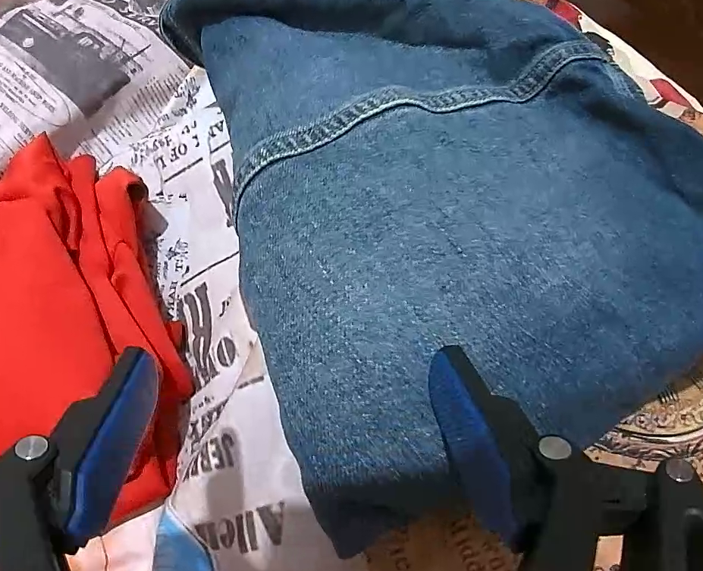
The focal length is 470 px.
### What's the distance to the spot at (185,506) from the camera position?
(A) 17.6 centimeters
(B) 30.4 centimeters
(A)

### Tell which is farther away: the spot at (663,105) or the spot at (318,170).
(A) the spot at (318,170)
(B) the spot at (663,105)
(B)

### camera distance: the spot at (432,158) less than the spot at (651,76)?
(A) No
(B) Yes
(B)

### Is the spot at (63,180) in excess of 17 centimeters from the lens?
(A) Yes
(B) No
(A)

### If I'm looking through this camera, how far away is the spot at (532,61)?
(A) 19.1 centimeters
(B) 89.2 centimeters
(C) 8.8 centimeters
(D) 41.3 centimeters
(A)

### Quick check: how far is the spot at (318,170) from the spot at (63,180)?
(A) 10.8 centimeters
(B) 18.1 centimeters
(B)

